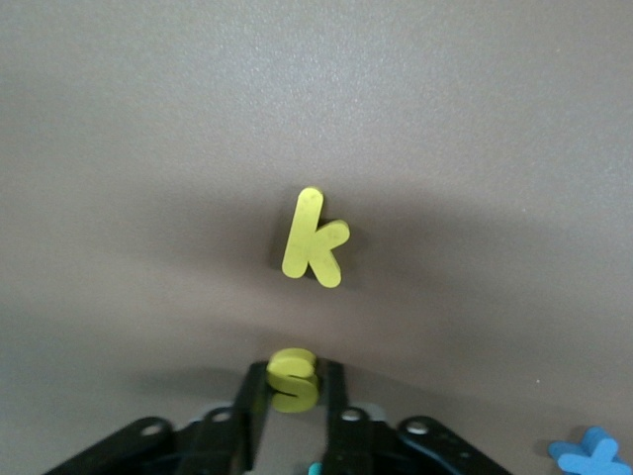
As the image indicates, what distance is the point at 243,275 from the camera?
0.150 meters

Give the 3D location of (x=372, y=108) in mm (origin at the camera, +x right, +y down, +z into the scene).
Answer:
(19, -47, 135)

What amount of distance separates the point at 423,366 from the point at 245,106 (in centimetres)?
12.2

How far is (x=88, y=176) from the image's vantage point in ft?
0.470

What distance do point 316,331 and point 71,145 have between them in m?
0.116

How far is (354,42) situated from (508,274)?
4.04 inches

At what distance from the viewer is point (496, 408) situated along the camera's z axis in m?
0.159

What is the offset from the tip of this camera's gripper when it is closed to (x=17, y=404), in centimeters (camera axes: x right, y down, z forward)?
(-12.1, 0.8, 0.1)

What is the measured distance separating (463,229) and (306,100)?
0.244 feet

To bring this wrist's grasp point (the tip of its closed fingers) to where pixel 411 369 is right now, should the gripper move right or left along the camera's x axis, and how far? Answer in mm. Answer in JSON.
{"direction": "right", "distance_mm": 48}

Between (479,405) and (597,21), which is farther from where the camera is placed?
(479,405)

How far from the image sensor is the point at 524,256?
14.5 cm

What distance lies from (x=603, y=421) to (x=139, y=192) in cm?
21.0

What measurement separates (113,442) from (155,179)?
8.7 cm

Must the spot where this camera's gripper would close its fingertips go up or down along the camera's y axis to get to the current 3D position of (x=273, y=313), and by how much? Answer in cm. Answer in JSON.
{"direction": "up", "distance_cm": 3.4}

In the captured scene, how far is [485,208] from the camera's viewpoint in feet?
0.464

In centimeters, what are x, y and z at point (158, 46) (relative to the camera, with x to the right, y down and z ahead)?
(-5.6, -6.8, 13.3)

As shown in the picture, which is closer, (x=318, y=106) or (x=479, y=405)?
(x=318, y=106)

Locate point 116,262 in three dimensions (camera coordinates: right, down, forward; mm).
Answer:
(-80, 8, 150)

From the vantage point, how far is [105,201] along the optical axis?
14.5 centimetres

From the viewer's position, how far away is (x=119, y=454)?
0.098 m

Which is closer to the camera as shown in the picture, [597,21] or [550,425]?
[597,21]

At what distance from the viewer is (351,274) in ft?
0.488

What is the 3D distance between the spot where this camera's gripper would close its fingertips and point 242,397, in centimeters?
3.7

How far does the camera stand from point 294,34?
13.1 centimetres
